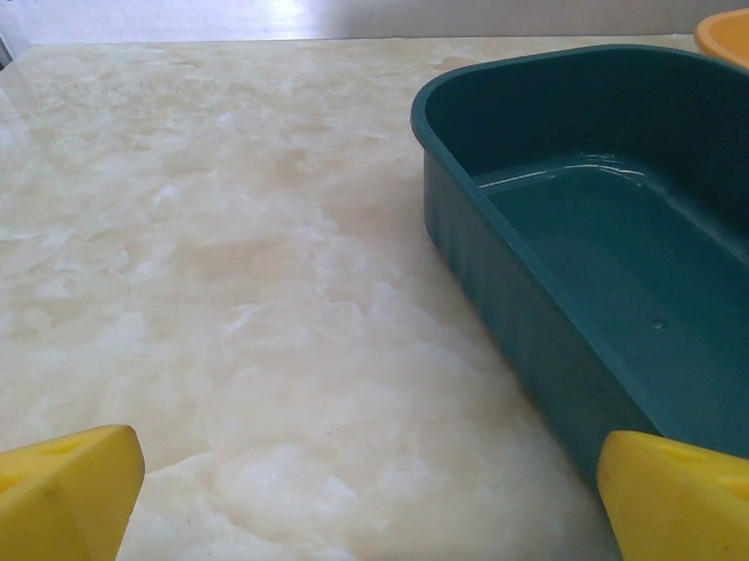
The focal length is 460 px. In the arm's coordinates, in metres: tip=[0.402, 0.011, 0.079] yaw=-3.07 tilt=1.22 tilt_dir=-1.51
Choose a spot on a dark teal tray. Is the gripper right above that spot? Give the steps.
Dark teal tray: at (503, 298)
Going straight down, the gripper lands at: (364, 542)
Error right in the picture: about 0.047 m
Error up in the picture: about 0.068 m
Picture right, in the arm's axes = (cos(yaw), sin(yaw)) = (cos(-3.07), sin(-3.07)) = (-0.997, -0.072)
Picture up, in the arm's axes = (-sin(yaw), cos(yaw)) = (0.072, -0.997)
Move = error right * picture right + error up * picture up = 0.047 * (-0.997, -0.072) + 0.068 * (0.072, -0.997) = (-0.042, -0.071) m
Goal = tip + move = (0.402, 0.011) + (-0.042, -0.071) = (0.360, -0.060) m
Distance to move = sqrt((-0.042)^2 + (-0.071)^2) = 0.082 m
Lined up (within 0.02 m)? 0.082 >= 0.02, so no
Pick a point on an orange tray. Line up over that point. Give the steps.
Orange tray: at (726, 28)
Going straight down, the gripper lands at: (364, 542)
Error right in the picture: about 0.199 m
Error up in the picture: about 0.242 m
Picture right, in the arm's axes = (cos(yaw), sin(yaw)) = (cos(-3.07), sin(-3.07)) = (-0.997, -0.072)
Picture up, in the arm's axes = (-sin(yaw), cos(yaw)) = (0.072, -0.997)
Move = error right * picture right + error up * picture up = 0.199 * (-0.997, -0.072) + 0.242 * (0.072, -0.997) = (-0.181, -0.256) m
Goal = tip + move = (0.402, 0.011) + (-0.181, -0.256) = (0.221, -0.245) m
Distance to move = sqrt((-0.181)^2 + (-0.256)^2) = 0.314 m
Already lined up (within 0.02 m)? 0.314 >= 0.02, so no
